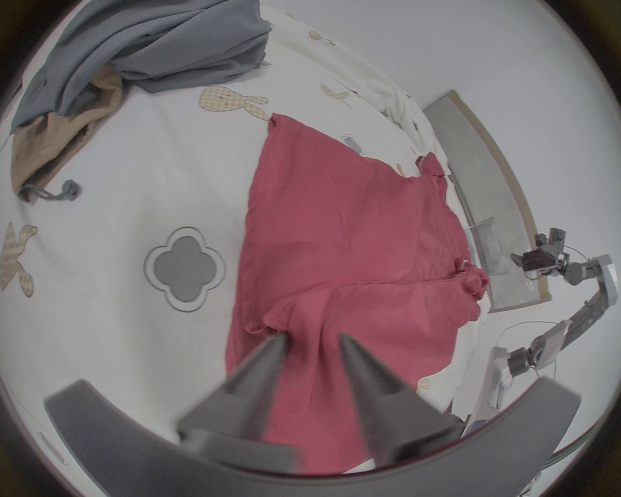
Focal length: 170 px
Which has the lower depth value, pixel (340,290) or pixel (228,336)? Reply in plain English. -> It's pixel (228,336).
What's the range from the camera to pixel (275,296)? Reply in plain English. -> It's roughly 93 mm from the lens.
is pixel (184,352) more distant from the lens than pixel (427,215) -> No.
Depth to pixel (251,184), please. Reply in plain English. -> It's roughly 120 mm from the lens.
How far off is pixel (284,147) from whoever took this picture? Reply in plain English. -> The depth is 136 mm.
Q: distance between pixel (340,290) and pixel (275,296)? Reply in plain English. -> Estimated: 44 mm.
